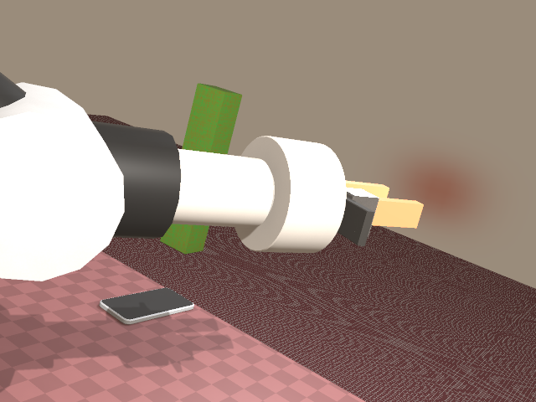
Prompt: What distance is the phone @ x=146, y=305 from the camera at in centimetres? A rough figure will do. Just the number.
Response: 94

Prompt: How far does the point at x=195, y=260 sit from the phone @ x=146, y=305 in centimetres? A rough figure will do. Just the number.
Response: 238

Prompt: Could you estimate how far the point at x=48, y=114 is from the camera in centimetres? A rough figure will do. Just the number.
Response: 28

Prompt: At what distance from the camera does the point at x=307, y=394 appear in centimetres? A rough figure will do. Just the number.
Response: 83

Prompt: How far does the camera sit from the point at x=356, y=372 in centimetres? A rough figure will do. Just the number.
Response: 255

Prompt: Compute the depth of the point at x=206, y=178 in camera coordinates. Measure in centimetres. A rough figure will do. Just the number.
Response: 35

